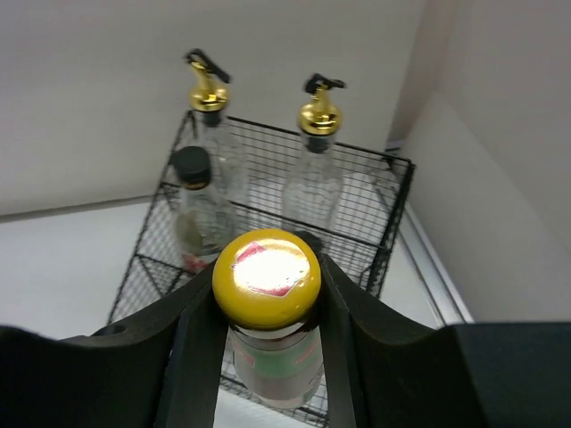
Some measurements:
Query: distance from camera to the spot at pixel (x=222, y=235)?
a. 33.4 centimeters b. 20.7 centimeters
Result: a
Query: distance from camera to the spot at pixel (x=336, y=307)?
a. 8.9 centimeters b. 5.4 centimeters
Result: a
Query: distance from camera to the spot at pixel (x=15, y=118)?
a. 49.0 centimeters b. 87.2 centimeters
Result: a
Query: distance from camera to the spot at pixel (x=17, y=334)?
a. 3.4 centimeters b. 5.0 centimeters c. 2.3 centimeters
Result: a
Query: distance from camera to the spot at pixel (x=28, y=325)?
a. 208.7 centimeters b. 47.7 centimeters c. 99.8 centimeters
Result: b
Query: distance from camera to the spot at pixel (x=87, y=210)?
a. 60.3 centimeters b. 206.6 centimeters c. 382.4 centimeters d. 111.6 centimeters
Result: a
